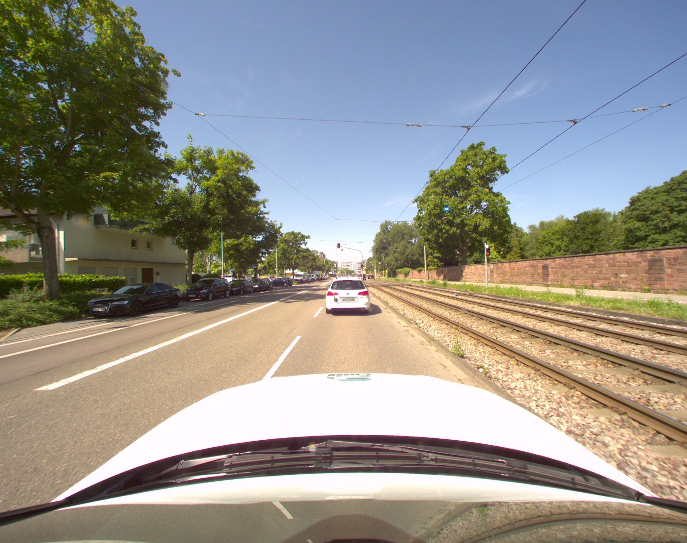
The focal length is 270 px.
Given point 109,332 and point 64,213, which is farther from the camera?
point 64,213

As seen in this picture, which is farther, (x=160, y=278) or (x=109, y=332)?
(x=160, y=278)

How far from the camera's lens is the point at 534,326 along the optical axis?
7575 millimetres

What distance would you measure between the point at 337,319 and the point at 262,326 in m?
2.48

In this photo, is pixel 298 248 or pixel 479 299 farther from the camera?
pixel 298 248

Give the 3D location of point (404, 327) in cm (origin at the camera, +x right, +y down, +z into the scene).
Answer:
(170, 156, 755)

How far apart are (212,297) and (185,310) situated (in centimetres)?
594

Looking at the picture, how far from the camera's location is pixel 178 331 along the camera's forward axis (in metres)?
7.68

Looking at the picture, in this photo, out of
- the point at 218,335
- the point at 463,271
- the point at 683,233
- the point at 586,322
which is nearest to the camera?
the point at 218,335

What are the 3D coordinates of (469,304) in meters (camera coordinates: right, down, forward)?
(6.00, 1.55, 12.74)

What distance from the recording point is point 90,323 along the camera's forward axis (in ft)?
34.8

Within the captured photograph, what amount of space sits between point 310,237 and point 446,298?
52.0 m

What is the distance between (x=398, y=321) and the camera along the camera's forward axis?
28.2 ft

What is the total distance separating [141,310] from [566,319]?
55.8 ft

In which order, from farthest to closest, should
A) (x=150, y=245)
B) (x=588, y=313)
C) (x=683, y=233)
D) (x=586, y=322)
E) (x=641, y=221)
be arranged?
(x=641, y=221)
(x=683, y=233)
(x=150, y=245)
(x=588, y=313)
(x=586, y=322)

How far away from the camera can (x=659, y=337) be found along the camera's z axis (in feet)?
19.6

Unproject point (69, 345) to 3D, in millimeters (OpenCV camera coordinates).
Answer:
(-6608, 1755, 6550)

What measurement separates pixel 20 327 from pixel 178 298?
6.36 m

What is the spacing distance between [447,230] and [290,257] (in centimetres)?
3120

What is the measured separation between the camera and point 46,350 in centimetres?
621

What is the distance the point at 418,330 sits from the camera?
273 inches

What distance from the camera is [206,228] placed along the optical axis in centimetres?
2360

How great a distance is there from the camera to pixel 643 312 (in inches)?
305
